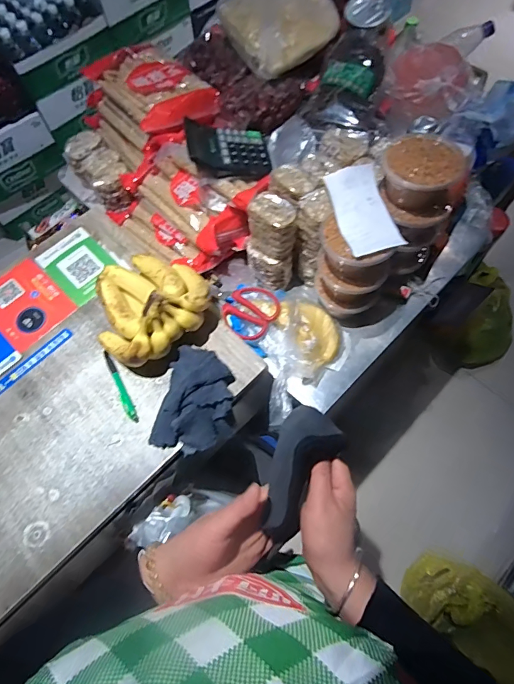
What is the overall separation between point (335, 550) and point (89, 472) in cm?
38.3

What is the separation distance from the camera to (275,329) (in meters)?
0.702

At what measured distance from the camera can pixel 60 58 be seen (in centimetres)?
154.5

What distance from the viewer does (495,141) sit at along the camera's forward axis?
82.0 cm

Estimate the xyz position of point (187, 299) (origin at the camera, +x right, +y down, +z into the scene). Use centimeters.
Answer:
(-10.4, -6.5, 61.0)

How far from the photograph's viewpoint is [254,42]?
2.489 ft

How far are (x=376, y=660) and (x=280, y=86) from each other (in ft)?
2.896

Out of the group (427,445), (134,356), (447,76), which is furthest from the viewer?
(427,445)

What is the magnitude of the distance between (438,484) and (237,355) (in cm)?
103.8

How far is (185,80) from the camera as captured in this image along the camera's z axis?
0.815m

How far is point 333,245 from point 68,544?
0.566m

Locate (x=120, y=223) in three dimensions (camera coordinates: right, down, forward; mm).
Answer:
(-279, -243, 830)

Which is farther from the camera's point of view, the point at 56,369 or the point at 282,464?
the point at 56,369

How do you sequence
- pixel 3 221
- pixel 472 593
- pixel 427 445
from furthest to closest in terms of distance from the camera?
pixel 3 221 > pixel 427 445 > pixel 472 593

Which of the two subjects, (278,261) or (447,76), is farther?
(447,76)

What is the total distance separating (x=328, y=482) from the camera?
42.9 cm

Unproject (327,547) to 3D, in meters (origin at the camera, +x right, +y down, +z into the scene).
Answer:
(0.068, 0.200, 0.395)

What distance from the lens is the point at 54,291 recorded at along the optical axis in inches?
29.16

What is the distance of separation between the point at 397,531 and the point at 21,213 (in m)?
2.040

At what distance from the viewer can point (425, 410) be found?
1.462 m

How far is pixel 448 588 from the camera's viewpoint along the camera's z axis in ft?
3.306

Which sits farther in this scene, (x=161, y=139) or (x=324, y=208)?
(x=161, y=139)

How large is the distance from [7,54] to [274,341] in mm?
1578
